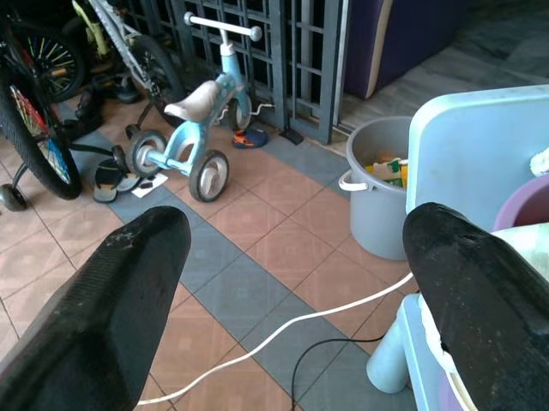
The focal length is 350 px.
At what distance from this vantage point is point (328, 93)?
118.8 cm

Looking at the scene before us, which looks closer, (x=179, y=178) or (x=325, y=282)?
(x=325, y=282)

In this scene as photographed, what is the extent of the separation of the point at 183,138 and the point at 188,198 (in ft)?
0.683

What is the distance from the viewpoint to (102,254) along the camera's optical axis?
68 mm

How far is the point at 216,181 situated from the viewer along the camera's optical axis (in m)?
1.149

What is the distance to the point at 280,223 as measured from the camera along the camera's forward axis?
1.099m

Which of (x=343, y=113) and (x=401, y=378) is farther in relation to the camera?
(x=343, y=113)

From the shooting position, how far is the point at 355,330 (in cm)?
86.2

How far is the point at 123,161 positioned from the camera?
124.7 cm

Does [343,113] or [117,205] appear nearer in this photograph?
[117,205]

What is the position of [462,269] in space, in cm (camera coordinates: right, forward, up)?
(3.8, 7.1, -1.3)

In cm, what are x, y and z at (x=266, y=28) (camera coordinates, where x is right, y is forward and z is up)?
(-3.9, 119.6, 61.3)

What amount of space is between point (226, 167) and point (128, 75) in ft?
2.702

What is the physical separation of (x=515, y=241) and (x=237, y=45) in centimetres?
128.7

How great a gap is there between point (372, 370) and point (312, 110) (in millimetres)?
944

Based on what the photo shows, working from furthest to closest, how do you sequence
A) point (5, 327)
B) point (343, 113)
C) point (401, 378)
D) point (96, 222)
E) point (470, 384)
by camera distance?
point (343, 113) → point (96, 222) → point (5, 327) → point (401, 378) → point (470, 384)

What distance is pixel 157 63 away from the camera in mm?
1317

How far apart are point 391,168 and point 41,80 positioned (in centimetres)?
119.6

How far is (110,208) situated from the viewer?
1178 mm

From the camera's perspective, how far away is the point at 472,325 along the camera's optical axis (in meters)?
0.071

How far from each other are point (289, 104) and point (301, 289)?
749mm

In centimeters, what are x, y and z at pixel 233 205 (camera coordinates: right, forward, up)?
(-14.6, 116.0, -0.2)

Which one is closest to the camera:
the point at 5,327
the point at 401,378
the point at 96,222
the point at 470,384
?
the point at 470,384
